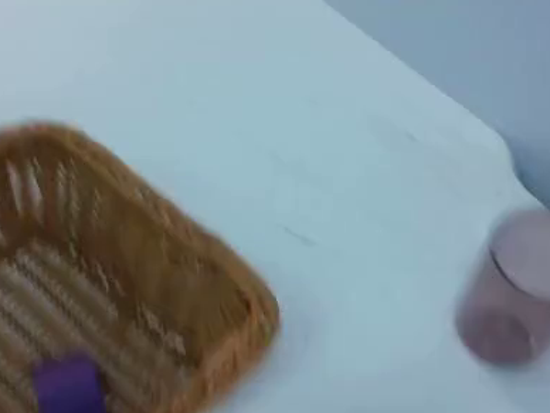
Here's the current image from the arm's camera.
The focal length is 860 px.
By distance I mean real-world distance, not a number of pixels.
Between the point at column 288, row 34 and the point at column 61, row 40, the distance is 19.1 centimeters.
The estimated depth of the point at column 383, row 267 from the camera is 61.1 centimeters.
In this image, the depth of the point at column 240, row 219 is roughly 62.6 centimeters.
